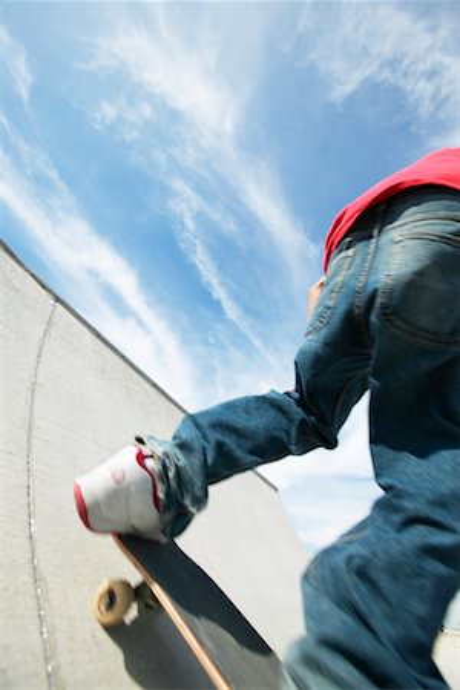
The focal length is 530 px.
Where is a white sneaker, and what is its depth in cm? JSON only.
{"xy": [123, 494], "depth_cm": 81.5}
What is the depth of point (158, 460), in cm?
85.3
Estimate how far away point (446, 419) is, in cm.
76.1
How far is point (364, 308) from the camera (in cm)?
82.9
